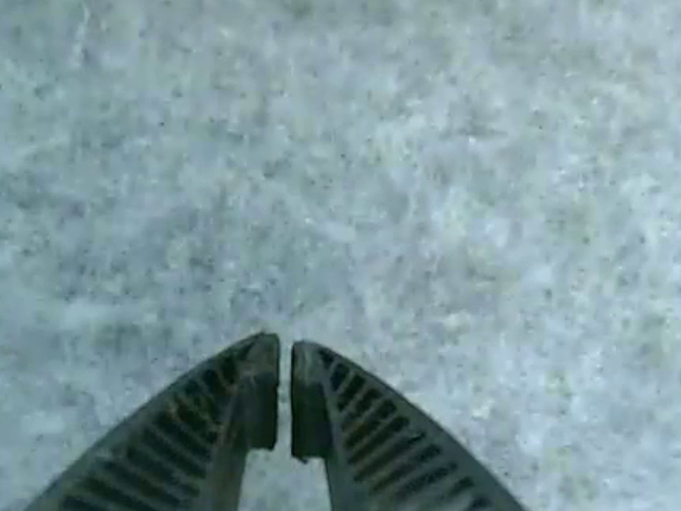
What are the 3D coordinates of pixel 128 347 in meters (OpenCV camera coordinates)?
(-0.040, 0.017, 0.136)

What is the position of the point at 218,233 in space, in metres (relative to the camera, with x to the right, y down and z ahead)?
(-0.024, -0.004, 0.139)

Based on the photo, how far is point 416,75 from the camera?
0.465 ft

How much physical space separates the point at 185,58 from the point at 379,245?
0.054 m

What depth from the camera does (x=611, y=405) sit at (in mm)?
136

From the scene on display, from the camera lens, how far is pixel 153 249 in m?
0.138

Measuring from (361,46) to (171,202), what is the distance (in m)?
0.049

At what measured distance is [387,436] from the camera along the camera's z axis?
4.00 inches

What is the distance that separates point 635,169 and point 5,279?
124 millimetres

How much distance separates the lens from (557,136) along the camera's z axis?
0.141 metres

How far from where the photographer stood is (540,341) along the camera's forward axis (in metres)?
0.137

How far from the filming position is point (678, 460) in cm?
13.5

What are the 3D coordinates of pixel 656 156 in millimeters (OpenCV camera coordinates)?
(62, -19, 141)

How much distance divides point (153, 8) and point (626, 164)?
99mm

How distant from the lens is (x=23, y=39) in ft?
0.469

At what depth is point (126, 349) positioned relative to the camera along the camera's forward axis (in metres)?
0.136

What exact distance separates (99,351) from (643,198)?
0.108 metres

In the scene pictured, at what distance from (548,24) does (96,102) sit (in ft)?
0.301
